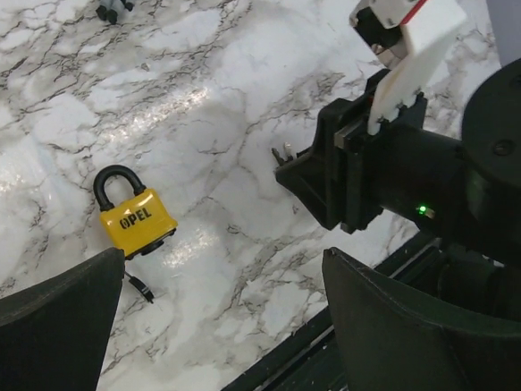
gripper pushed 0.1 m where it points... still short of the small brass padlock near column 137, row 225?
no
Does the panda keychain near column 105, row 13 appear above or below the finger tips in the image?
above
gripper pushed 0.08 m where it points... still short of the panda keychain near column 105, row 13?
yes
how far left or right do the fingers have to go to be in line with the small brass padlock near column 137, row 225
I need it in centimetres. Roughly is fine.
left: 6 cm
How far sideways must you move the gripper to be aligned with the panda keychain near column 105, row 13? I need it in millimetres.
left: 89 mm
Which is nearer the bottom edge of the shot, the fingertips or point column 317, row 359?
point column 317, row 359
